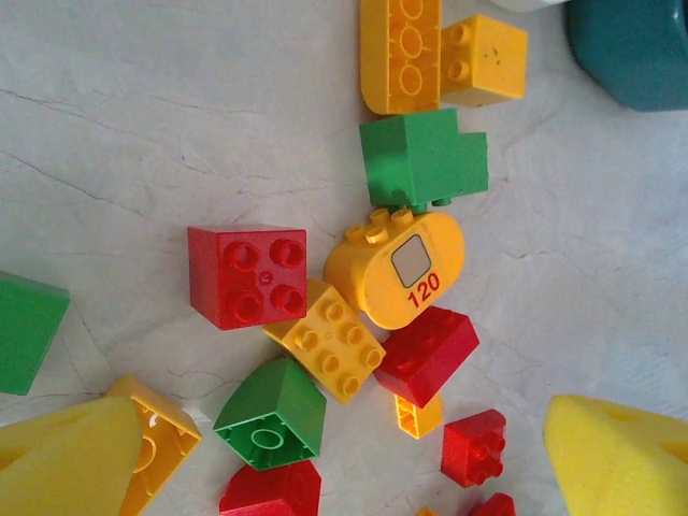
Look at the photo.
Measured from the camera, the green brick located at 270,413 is 156 millimetres away.
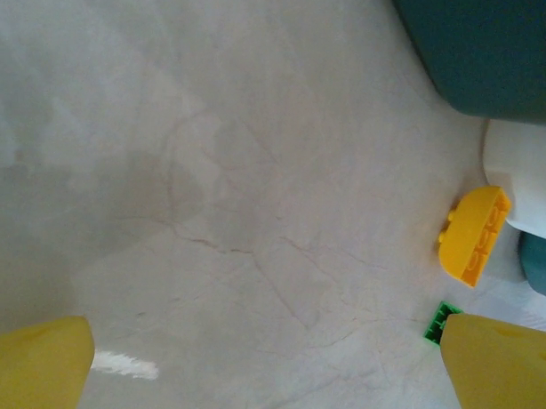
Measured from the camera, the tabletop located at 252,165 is 126 millimetres away.
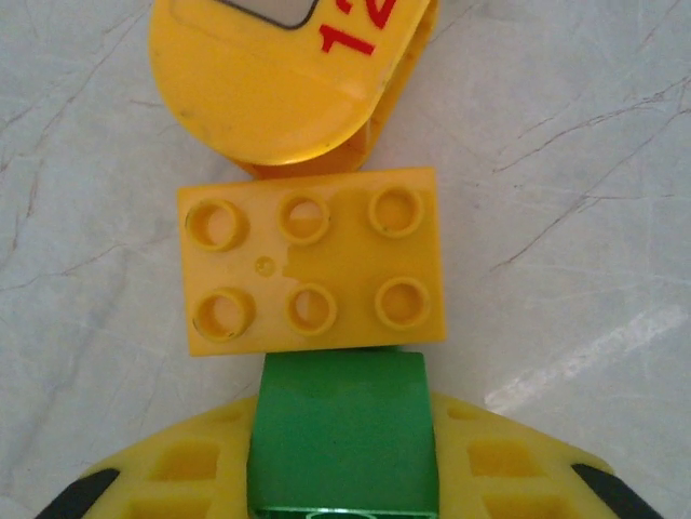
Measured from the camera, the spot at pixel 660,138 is 91 millimetres away.
